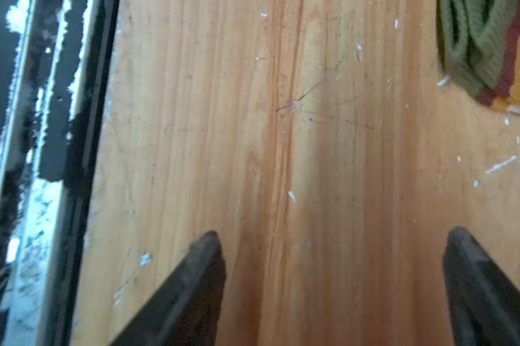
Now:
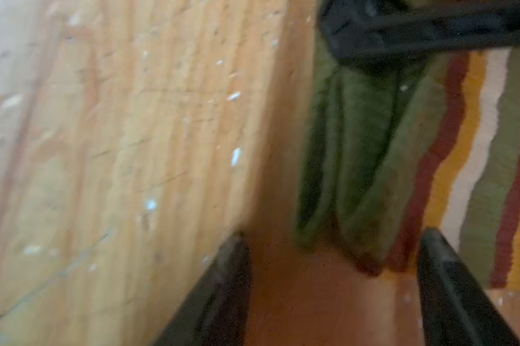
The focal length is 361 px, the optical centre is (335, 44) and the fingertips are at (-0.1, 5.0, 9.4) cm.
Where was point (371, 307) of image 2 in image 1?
[485, 124]
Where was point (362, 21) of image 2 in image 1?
out of view
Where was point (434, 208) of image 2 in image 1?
out of view
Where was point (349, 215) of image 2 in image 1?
[468, 59]
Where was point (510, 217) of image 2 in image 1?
out of view
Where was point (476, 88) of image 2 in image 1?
out of view
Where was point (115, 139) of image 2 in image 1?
[339, 11]
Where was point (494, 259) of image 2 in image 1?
out of view
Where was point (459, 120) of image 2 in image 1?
out of view
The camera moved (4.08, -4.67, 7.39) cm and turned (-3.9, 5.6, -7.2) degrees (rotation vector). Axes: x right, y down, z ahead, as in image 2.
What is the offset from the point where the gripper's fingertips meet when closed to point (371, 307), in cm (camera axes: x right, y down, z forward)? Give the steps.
Same point in image 1: (485, 124)
Lens distortion: small
With the camera's turn undone = (485, 124) rotated by (3.9, -5.6, 7.2) degrees = (434, 111)
Parallax in y = 111 − 307 = -196 px
Pixels from centre = 111 − 44 = 67 px
Depth = (focal length × move down − pixels from centre × move ahead) / parallax = (361 × (-4.67) − 67 × 7.39) / (-196) = (-1685.87 − 495.13) / (-196) = -2181 / (-196) = 11.1 cm
Right of the camera ≈ 1.1 cm
Down from the camera ≈ 7.6 cm
From the fingertips = (right, down, depth) − fingertips = (1.1, 7.6, 11.1) − (-0.1, 5.0, 9.4) = (1.2, 2.6, 1.7) cm
Between the fingers? no
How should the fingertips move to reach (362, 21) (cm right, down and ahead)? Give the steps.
Same point in image 1: out of view, so can't triangulate
Depth ≈ 8.9 cm
Right of the camera = (x − centre x) × depth / focal length = (362 − 335) × 8.9 / 361 = 0.7 cm
Down from the camera = (y − centre y) × depth / focal length = (21 − 44) × 8.9 / 361 = -0.6 cm
From the fingertips = (right, down, depth) − fingertips = (0.7, -0.6, 8.9) − (-0.1, 5.0, 9.4) = (0.8, -5.6, -0.5) cm
Between the fingers? no
